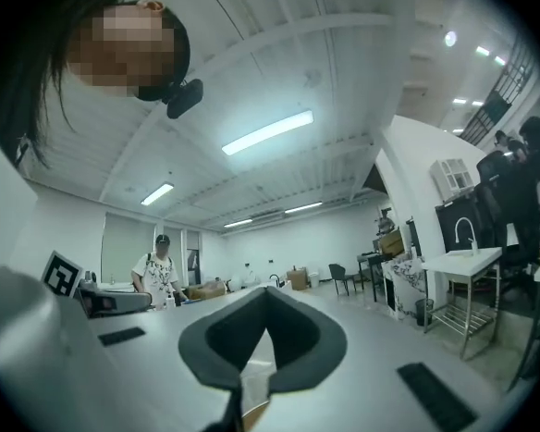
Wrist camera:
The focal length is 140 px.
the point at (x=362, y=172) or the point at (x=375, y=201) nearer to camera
In the depth comparison of the point at (x=362, y=172) and the point at (x=375, y=201), the closer one is the point at (x=362, y=172).
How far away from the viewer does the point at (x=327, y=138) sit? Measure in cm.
The camera sees the point at (x=327, y=138) at a depth of 211 centimeters.
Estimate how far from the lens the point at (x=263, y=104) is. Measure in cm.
Measured from the camera, the point at (x=263, y=104) is 142 centimeters away.
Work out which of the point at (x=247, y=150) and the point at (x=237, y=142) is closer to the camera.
Weighing the point at (x=247, y=150) against the point at (x=237, y=142) for camera distance, the nearer is the point at (x=237, y=142).
